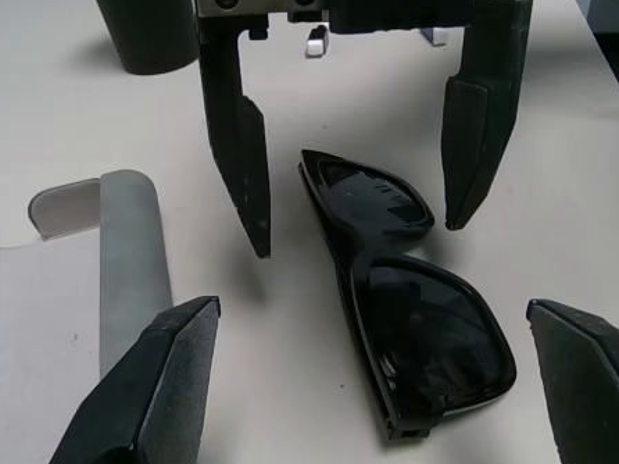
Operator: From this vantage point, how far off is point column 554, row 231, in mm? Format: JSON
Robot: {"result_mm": 217}
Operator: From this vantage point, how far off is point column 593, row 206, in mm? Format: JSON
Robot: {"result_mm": 225}
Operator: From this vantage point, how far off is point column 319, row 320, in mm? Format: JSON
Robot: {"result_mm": 198}
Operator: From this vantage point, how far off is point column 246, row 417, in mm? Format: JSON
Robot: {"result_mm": 170}
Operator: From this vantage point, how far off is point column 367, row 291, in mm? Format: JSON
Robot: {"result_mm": 184}
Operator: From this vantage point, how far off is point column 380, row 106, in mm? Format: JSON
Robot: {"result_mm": 317}
